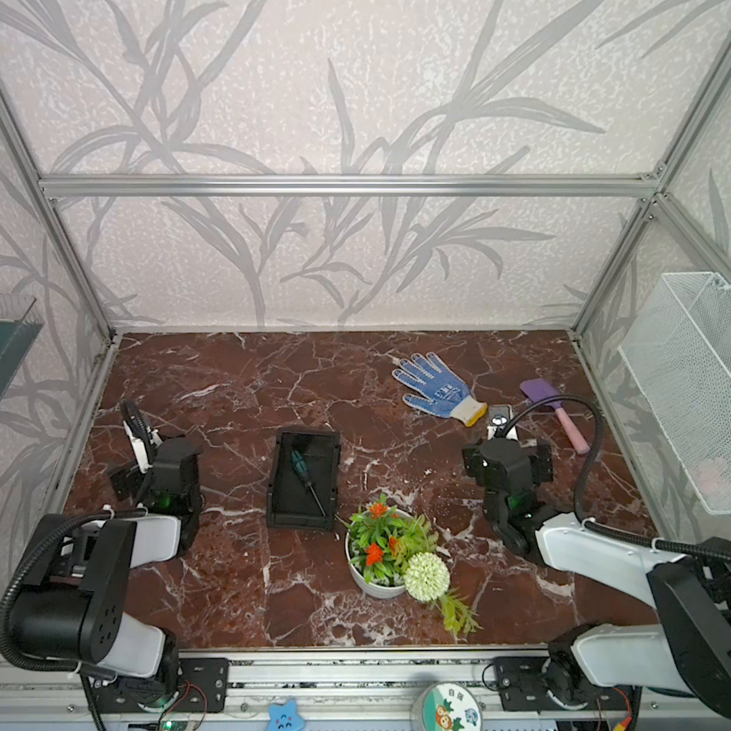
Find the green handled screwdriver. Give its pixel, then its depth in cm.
(297, 460), 97.8 cm
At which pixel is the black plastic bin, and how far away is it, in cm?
(303, 489), 96.0 cm
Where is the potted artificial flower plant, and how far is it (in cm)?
(393, 550), 70.0 cm
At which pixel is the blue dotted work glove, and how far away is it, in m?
(443, 395), 1.107 m
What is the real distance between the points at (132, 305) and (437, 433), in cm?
78.2
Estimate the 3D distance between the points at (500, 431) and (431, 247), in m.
0.500
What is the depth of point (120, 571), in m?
0.473
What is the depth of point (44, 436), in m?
1.022
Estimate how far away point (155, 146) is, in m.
0.922
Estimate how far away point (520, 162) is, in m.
0.960
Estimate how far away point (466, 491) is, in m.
0.967
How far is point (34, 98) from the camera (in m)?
0.852
